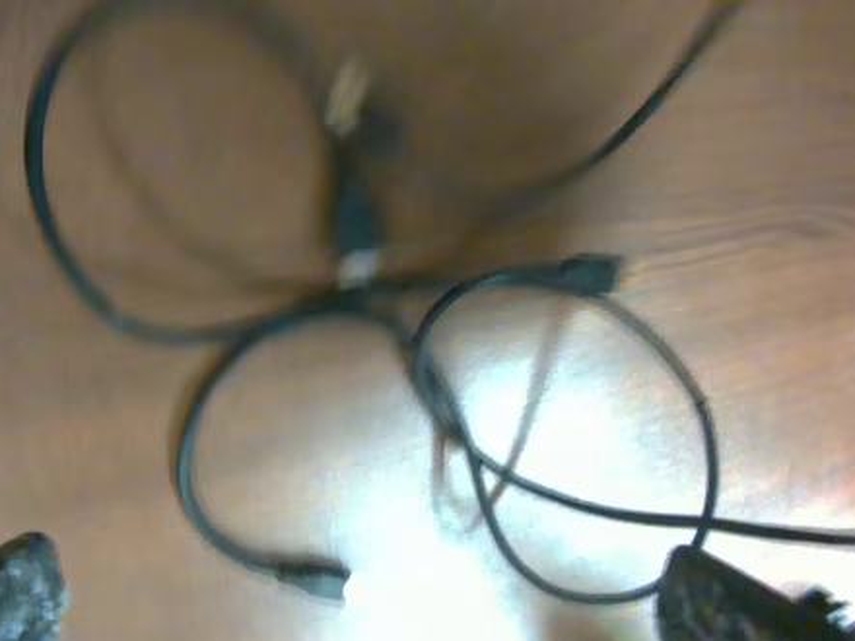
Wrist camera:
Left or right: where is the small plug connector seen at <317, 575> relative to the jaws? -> left
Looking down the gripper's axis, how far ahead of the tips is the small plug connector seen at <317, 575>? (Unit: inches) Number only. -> 7
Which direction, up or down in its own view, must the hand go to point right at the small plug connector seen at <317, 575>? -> down
